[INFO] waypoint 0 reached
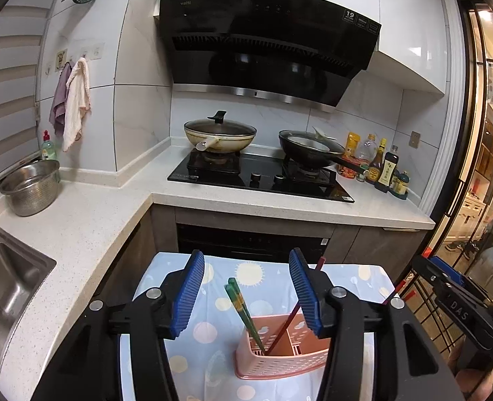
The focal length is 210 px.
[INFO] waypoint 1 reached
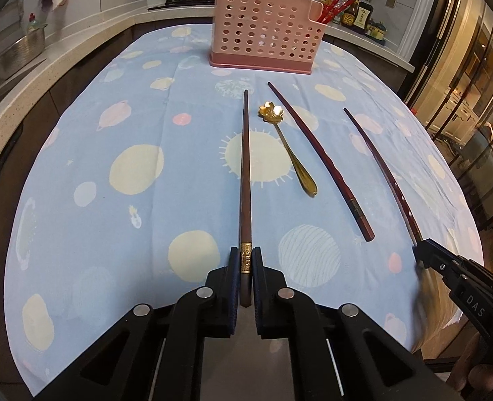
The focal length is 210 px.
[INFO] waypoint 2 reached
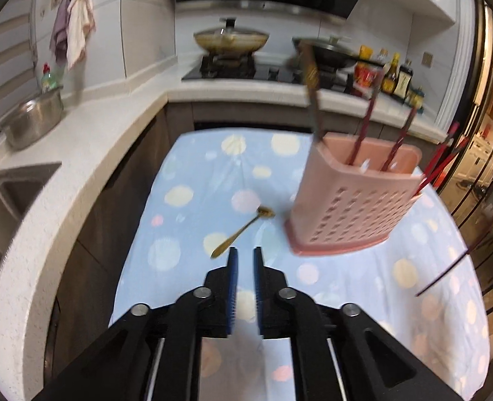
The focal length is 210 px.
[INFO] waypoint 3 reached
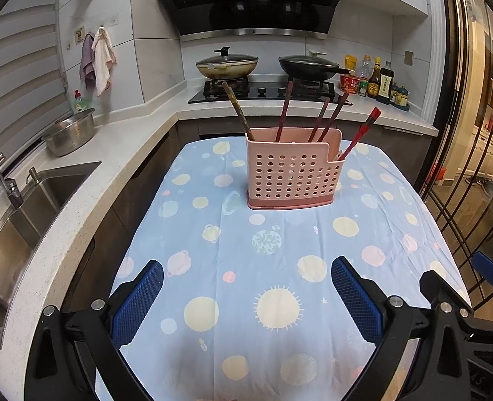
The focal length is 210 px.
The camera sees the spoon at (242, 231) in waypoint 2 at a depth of 27.9 cm.
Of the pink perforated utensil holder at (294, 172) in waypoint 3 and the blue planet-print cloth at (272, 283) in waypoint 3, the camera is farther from the pink perforated utensil holder.
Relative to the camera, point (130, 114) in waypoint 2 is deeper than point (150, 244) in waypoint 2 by 15.5 cm.
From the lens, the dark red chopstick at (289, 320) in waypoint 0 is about 24.2 cm away.
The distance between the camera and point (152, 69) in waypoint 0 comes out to 68.9 cm.
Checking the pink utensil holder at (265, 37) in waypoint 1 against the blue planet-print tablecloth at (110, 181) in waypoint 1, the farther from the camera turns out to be the pink utensil holder.
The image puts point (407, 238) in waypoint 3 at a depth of 32.7 cm.
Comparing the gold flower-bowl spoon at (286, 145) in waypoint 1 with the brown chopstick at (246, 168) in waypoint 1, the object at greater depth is the gold flower-bowl spoon.
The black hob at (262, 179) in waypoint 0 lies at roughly 84.4 cm from the camera.
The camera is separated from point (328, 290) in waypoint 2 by 22.6 cm.
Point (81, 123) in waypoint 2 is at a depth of 39.6 cm.
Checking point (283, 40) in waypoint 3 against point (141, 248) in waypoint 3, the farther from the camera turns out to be point (283, 40) in waypoint 3.
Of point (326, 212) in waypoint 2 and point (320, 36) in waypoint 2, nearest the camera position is point (326, 212) in waypoint 2.
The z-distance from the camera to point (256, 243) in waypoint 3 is 34.5 cm.
